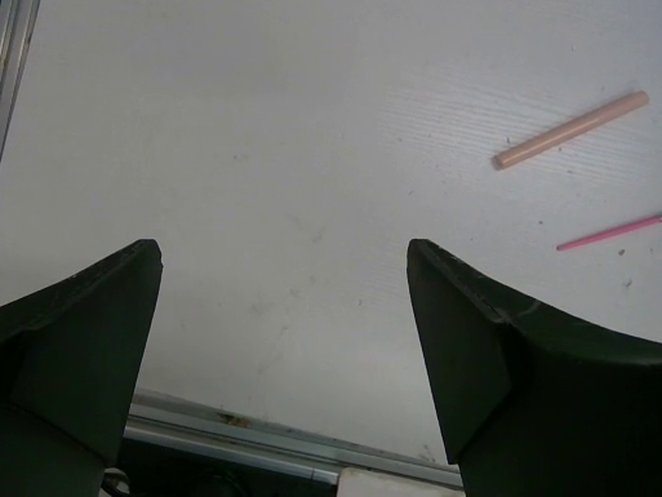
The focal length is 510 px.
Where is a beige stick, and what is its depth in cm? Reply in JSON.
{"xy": [632, 102], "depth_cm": 41.4}
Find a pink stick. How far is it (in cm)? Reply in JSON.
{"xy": [654, 220], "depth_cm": 41.0}
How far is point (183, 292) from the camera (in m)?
0.424
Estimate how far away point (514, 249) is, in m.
0.415
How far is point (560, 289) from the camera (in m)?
0.413
